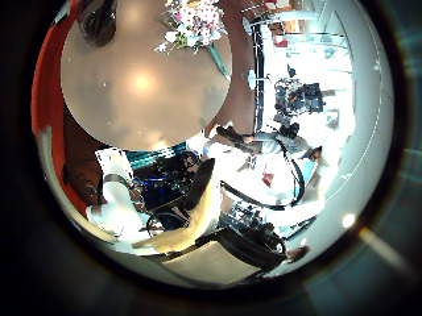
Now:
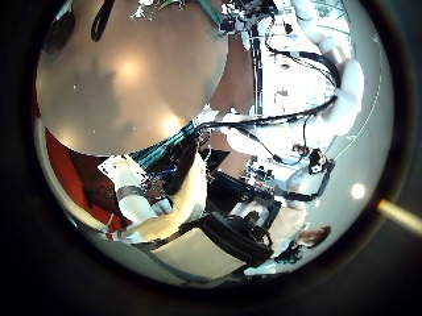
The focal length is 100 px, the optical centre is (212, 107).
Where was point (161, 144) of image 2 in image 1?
[153, 154]
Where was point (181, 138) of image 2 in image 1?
[172, 155]
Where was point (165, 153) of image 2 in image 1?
[154, 163]
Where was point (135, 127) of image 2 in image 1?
[139, 132]
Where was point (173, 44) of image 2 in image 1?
[184, 78]
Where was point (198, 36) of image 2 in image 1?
[204, 75]
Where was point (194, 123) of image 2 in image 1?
[187, 145]
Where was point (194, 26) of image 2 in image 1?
[203, 67]
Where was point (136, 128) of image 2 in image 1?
[139, 133]
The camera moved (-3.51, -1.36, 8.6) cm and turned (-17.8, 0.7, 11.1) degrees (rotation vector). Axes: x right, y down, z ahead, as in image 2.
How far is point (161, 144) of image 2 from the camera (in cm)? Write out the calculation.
Match in image 1: (153, 154)
Lens distortion: too large to triangulate
Estimated depth ≈ 37.9 cm
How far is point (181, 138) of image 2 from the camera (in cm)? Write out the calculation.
Match in image 1: (172, 155)
Lens distortion: too large to triangulate
Estimated depth ≈ 45.6 cm
